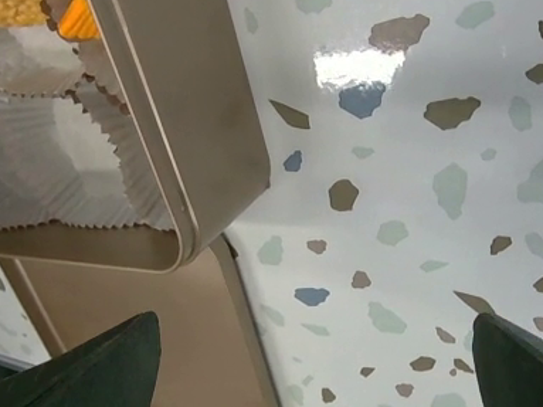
Please compute the straight-line distance between the point at (189, 274) and the point at (129, 12). Use mm. Number only.
Answer:
154
I'm wondering how far the point at (502, 221) is from the point at (228, 67). Use mm. Number only.
Answer:
116
From the camera's point of view, which is nearer: the point at (129, 12) or the point at (73, 268)?
Answer:
point at (129, 12)
How far away from the viewer does the point at (228, 67) sit (mm)? Number only.
Answer:
214
Roughly how far is the point at (48, 203) from the point at (73, 268) in the actual scene (mm)? Number only.
Answer:
78
